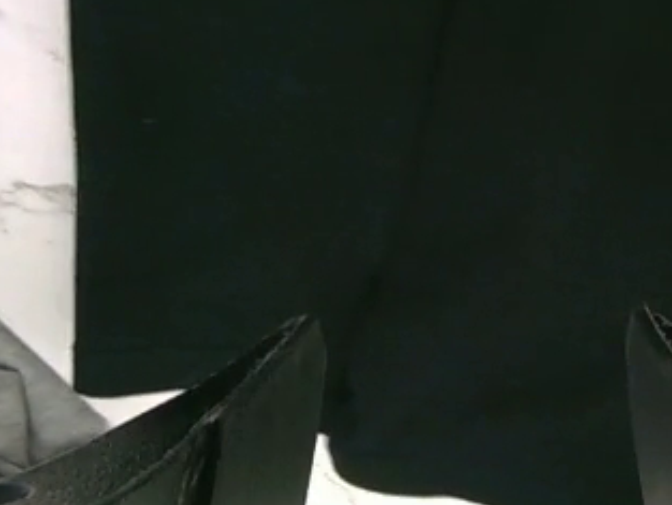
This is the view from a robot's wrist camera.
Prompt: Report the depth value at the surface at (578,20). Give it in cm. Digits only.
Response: 21.1

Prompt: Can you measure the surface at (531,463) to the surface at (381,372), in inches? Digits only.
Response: 2.5

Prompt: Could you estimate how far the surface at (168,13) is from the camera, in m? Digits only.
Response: 0.242

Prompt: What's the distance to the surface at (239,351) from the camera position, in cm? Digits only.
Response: 30.1

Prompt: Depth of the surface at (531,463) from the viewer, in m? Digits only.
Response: 0.292

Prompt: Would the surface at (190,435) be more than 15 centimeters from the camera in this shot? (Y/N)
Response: N.

